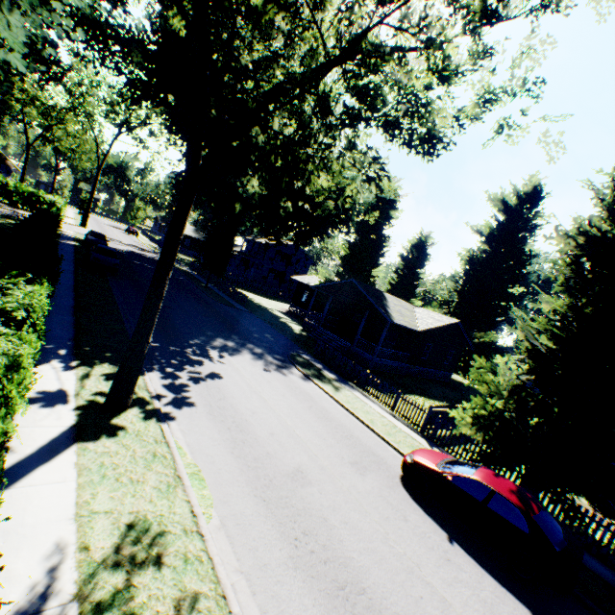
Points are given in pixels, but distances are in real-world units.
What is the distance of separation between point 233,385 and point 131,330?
19.6ft

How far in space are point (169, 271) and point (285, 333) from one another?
751 inches

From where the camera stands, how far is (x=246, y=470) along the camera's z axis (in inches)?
320

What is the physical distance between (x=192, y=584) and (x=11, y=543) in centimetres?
274

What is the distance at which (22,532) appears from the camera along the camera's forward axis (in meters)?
4.73

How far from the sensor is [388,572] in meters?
6.68

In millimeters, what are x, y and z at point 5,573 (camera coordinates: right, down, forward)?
(-4116, 3618, 4188)

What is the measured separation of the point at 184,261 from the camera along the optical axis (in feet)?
179

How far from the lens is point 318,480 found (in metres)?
8.82

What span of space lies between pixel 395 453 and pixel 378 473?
234cm

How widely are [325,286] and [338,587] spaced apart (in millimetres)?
27108

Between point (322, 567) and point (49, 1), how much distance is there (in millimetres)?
35728

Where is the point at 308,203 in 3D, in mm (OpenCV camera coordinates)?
(180, -13054, 38500)

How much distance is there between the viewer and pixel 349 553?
6758mm

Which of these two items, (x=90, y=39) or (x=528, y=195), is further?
(x=528, y=195)

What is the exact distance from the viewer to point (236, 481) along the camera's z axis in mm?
7605

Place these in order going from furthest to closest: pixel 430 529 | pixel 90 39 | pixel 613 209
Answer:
pixel 90 39
pixel 613 209
pixel 430 529

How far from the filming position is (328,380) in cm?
1820

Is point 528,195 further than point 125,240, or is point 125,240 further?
point 125,240

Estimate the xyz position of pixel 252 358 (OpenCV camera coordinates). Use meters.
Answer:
(-3.06, 2.85, 17.05)

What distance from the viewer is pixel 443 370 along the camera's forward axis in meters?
33.7

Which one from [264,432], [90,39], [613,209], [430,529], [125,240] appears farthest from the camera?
[125,240]
